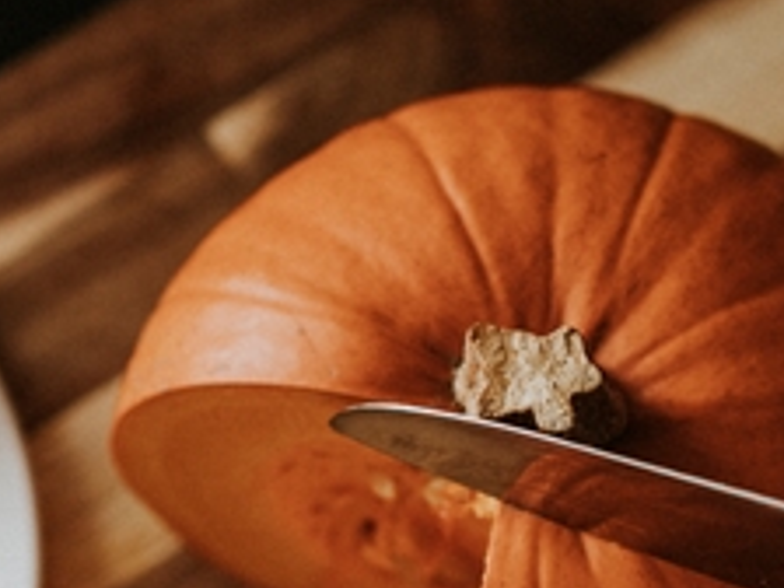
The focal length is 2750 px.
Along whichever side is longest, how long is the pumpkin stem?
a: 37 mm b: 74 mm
a
